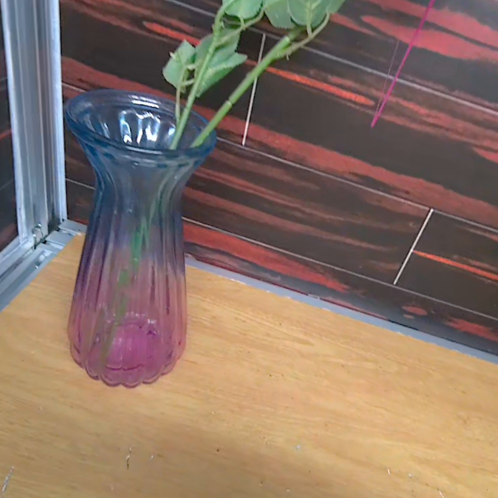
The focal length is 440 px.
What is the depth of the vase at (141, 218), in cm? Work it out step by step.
Real span ≈ 23.3 cm
Edge pixels: (140, 93), (143, 383)
Span in the image = √((143 − 140)² + (383 − 93)²) = 290 px
Distance = focal length × real span ÷ span in the image = 440 × 23.3 ÷ 290 = 35.4 cm
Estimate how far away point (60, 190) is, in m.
0.535
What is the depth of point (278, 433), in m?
0.413
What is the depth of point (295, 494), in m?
0.373
